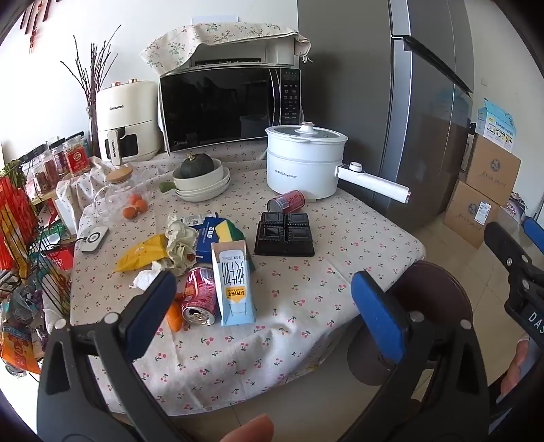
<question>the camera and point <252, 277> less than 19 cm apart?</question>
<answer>No.</answer>
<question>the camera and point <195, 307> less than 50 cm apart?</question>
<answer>Yes.</answer>
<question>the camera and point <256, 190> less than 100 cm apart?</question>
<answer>Yes.</answer>
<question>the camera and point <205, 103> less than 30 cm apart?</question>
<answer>No.</answer>
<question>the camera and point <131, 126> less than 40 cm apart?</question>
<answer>No.</answer>
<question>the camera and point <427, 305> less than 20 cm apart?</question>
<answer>No.</answer>
